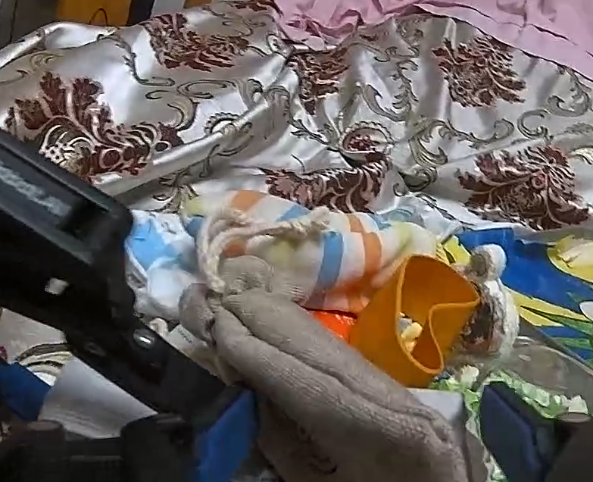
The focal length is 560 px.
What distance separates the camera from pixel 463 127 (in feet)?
2.384

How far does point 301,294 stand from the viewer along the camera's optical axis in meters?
0.276

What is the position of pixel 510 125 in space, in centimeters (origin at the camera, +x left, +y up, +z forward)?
(-29.1, 16.1, 72.3)

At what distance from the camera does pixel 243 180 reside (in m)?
0.454

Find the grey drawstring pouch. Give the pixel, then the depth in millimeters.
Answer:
(356, 413), 116 millimeters

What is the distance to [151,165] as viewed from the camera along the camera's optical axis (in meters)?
0.397

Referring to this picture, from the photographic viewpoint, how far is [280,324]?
0.520ft

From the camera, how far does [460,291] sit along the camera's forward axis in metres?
0.284

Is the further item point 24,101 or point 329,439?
point 24,101

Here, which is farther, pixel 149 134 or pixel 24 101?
pixel 149 134

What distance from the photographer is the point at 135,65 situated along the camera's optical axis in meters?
0.519

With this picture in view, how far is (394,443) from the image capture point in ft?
0.357

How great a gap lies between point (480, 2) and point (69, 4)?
2.698ft

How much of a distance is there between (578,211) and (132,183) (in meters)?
0.510

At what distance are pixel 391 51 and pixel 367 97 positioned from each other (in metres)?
0.193

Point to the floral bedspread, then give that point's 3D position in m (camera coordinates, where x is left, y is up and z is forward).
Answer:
[439,125], at (-0.179, 0.148, 0.688)

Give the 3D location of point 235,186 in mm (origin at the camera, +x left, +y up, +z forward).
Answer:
(49, 43, 446)

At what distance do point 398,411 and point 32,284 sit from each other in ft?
0.296

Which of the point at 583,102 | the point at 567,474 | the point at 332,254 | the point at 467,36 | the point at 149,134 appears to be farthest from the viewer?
the point at 467,36
